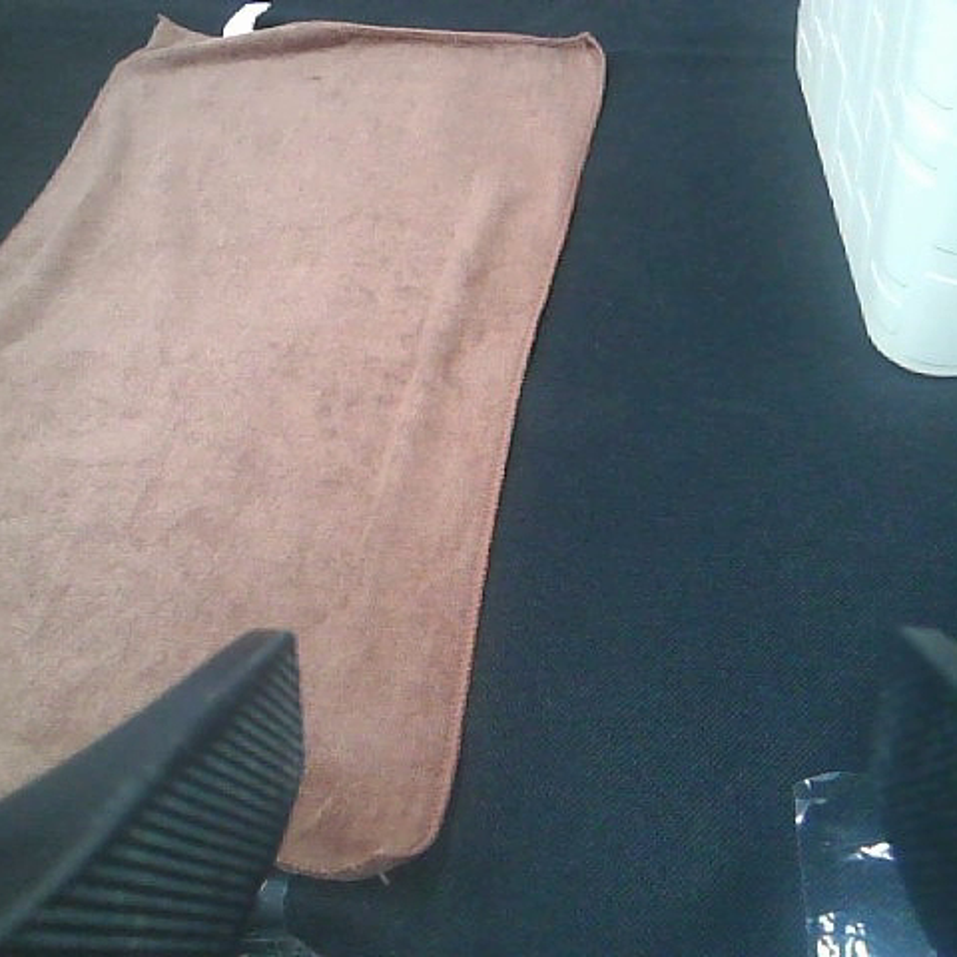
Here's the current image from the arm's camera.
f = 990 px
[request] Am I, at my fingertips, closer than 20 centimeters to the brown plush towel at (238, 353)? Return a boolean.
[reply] False
